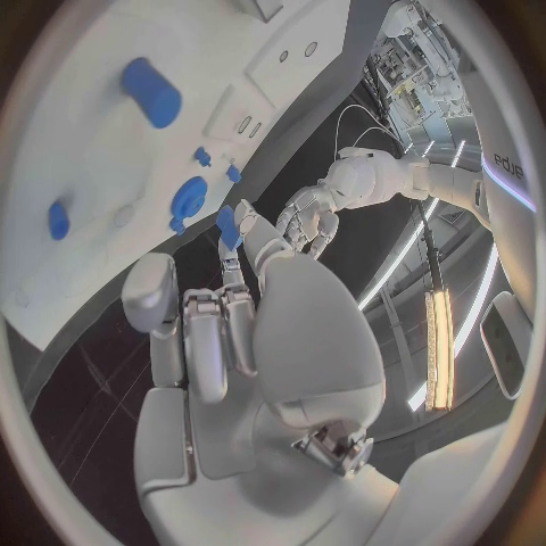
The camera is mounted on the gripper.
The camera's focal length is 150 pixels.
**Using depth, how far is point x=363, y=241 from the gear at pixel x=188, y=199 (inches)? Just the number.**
49.1

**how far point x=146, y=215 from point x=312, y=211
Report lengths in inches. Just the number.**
9.8

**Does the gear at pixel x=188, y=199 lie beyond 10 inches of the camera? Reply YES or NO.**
NO

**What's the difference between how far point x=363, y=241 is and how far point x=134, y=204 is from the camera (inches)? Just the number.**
37.6

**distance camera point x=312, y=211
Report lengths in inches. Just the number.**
9.9

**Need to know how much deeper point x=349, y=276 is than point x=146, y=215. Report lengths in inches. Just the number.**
39.5

